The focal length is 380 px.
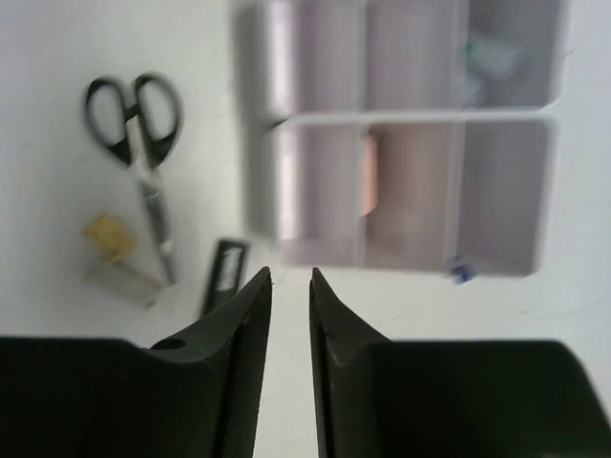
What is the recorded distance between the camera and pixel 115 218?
0.888ft

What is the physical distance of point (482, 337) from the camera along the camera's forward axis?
39.1 cm

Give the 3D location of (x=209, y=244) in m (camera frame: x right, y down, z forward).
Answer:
(-0.077, 0.008, 0.299)

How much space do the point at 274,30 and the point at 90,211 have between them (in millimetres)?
191

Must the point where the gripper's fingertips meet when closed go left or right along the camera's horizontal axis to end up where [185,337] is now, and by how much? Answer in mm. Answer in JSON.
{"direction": "left", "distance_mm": 20}

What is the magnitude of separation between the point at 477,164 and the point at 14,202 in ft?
1.081

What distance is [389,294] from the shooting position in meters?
0.351

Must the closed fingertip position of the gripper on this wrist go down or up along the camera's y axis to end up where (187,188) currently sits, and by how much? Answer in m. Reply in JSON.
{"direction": "up", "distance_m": 0.052}

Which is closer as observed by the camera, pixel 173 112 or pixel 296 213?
pixel 173 112

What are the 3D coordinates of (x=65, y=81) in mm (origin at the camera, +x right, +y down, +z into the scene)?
(-164, -104, 252)

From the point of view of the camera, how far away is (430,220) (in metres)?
0.253

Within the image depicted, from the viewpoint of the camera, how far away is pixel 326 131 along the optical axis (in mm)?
292

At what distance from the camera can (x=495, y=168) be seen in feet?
0.827

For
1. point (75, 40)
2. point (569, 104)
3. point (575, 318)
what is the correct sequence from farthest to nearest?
point (575, 318), point (569, 104), point (75, 40)

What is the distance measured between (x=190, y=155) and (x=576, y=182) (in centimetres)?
38.0

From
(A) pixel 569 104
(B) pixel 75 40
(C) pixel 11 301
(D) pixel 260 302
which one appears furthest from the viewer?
(A) pixel 569 104

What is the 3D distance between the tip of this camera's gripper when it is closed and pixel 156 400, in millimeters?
100

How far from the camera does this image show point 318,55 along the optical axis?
0.944 ft

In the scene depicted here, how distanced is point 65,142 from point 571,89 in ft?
1.454

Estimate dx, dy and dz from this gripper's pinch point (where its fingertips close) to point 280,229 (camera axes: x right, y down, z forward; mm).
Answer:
(-14, -21, 149)

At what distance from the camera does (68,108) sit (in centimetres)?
25.6

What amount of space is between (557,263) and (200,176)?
0.375m

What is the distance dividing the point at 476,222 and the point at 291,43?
7.61 inches

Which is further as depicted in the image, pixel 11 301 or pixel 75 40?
pixel 11 301

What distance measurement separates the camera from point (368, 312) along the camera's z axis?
35.0 cm

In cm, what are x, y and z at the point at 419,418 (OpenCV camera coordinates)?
(1.1, 1.7, 3.4)
